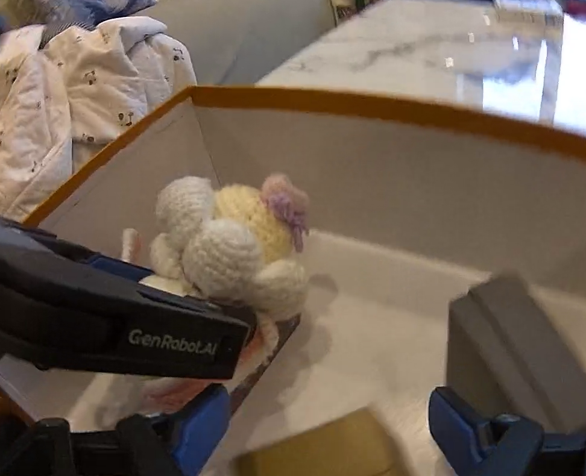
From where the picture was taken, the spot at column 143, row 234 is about 0.29 meters away.
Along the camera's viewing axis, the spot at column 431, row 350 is 0.24 meters out.
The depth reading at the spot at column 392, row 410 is 0.22 meters.
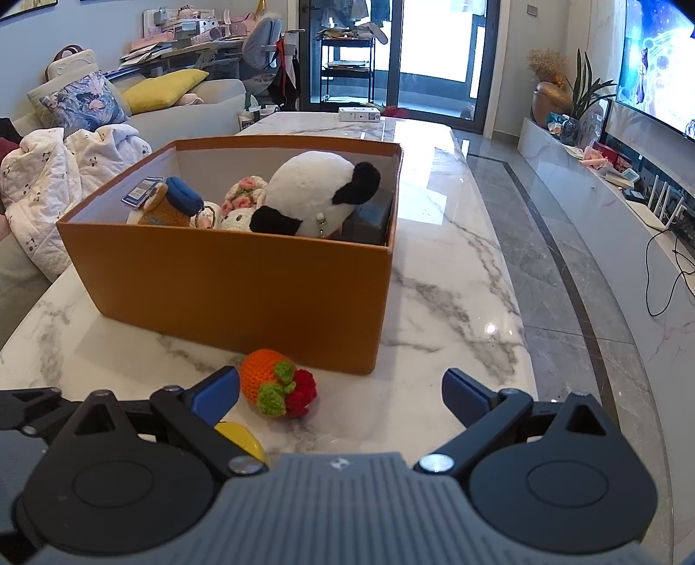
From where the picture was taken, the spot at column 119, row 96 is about 1.07 meters away.
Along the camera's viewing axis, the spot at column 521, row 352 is 0.27 meters out.
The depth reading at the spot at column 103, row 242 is 0.21 meters.
